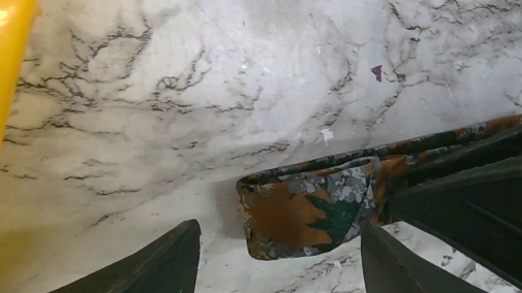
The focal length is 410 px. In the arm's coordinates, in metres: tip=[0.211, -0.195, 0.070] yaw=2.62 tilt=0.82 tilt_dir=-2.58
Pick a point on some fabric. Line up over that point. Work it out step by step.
Fabric: pixel (307, 207)
Spot straight below the gripper: (246, 209)
Offset right in the image ≈ 0.024 m
Offset up in the image ≈ 0.001 m
Image right, in the arm's axes = (cos(yaw), sin(yaw)) = (cos(2.62), sin(2.62)) = (-0.867, 0.498)
Image up, in the arm's axes = (-sin(yaw), cos(yaw)) = (-0.498, -0.867)
Move = offset right * image right + offset up * image up = 0.024 * (-0.867, 0.498) + 0.001 * (-0.498, -0.867) = (-0.021, 0.011) m
Target = tip + move = (0.211, -0.195) + (-0.021, 0.011) = (0.190, -0.184) m
Length of the move = sqrt((-0.021)^2 + 0.011^2) = 0.024 m
Lined up before moving (within 0.02 m)? 0.024 >= 0.02, so no
